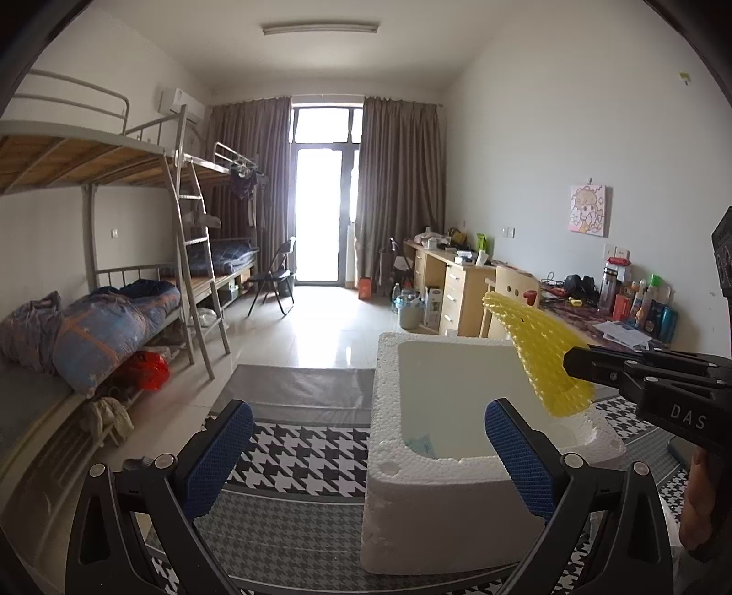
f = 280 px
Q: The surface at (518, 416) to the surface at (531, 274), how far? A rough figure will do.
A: Best guess: 2.1 meters.
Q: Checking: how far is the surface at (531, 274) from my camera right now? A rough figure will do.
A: Its depth is about 1.8 meters.
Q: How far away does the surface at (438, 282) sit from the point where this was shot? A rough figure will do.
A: That's 2.6 meters.
